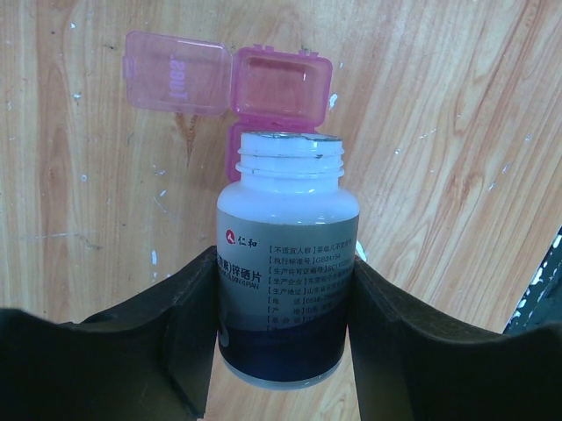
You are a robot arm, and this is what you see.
The width across the pill bottle located at x=287, y=221 works out to 4.5 cm.
Along its longest axis, the pill bottle located at x=287, y=221 measures 8.4 cm.
The range from the camera to the translucent magenta-pink plastic container located at x=276, y=91 is 15.7 cm.
